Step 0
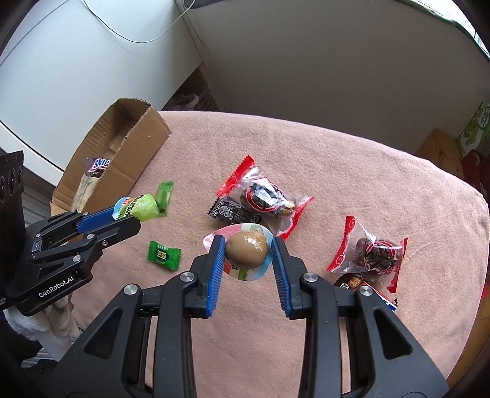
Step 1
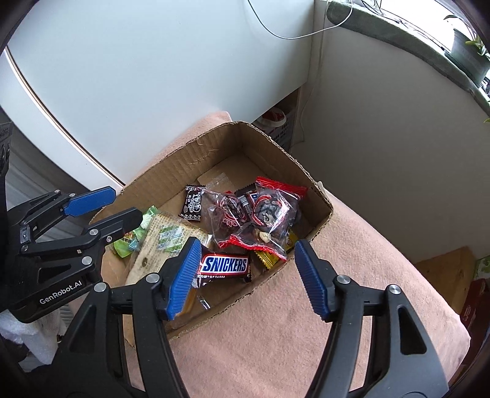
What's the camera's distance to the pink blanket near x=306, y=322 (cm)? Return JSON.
{"value_cm": 17.1}
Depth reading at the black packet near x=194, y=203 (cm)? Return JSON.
{"value_cm": 23.3}
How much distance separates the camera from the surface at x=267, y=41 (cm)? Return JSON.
{"value_cm": 30.6}
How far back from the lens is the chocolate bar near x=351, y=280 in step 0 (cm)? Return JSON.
{"value_cm": 13.7}
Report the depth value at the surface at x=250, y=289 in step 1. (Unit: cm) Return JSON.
{"value_cm": 15.0}
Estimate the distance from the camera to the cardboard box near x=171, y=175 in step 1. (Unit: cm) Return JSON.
{"value_cm": 22.7}
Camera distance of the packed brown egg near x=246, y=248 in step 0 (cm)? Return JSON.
{"value_cm": 11.0}
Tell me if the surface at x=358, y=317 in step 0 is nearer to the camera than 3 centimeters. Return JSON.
{"value": false}
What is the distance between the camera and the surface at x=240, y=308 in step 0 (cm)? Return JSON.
{"value_cm": 15.8}
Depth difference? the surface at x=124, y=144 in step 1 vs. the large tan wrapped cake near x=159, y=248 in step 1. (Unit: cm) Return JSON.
{"value_cm": 5.3}
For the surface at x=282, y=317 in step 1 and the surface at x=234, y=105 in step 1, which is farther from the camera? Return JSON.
{"value": "surface at x=234, y=105 in step 1"}
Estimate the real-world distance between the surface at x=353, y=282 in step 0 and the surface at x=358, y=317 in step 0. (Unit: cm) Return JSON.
{"value_cm": 9.9}
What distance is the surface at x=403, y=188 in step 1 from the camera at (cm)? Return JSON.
{"value_cm": 52.7}
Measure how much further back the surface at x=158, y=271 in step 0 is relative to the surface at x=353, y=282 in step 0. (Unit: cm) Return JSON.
{"value_cm": 5.5}
